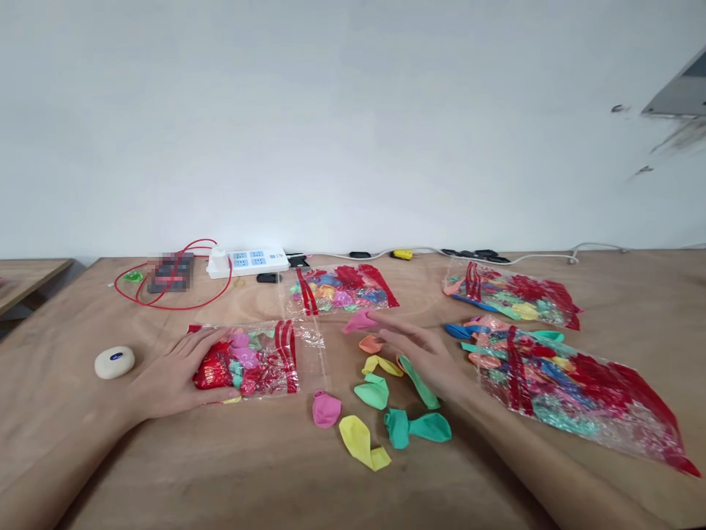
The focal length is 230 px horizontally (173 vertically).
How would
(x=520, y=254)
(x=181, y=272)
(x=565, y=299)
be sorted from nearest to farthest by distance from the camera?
(x=181, y=272)
(x=565, y=299)
(x=520, y=254)

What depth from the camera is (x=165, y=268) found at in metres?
0.500

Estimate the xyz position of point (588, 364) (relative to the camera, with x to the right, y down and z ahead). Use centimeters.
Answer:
(35.3, 20.4, 45.3)

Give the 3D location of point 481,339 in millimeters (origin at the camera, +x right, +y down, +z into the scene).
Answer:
(215, 171, 465)

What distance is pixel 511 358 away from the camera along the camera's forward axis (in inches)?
17.16

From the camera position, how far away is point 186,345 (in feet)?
1.038

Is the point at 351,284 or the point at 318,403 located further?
the point at 351,284

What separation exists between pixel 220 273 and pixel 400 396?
446mm

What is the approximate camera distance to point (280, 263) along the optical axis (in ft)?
1.790

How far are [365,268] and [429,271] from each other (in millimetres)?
190

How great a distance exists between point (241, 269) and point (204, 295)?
11.3cm

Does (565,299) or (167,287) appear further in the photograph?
(565,299)

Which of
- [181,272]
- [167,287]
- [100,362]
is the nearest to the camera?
[100,362]

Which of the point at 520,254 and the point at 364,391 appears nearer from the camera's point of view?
the point at 364,391

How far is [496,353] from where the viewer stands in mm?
428

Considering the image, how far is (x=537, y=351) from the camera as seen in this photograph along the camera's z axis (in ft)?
1.506

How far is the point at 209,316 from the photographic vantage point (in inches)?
15.94

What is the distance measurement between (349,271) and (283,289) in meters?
0.158

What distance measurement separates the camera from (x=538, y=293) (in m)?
0.584

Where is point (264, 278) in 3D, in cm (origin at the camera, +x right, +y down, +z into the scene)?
(-21.0, 4.2, 52.4)

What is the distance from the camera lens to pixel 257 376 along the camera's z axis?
30.7 centimetres

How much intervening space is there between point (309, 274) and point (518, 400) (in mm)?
412

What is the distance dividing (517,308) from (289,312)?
0.466m
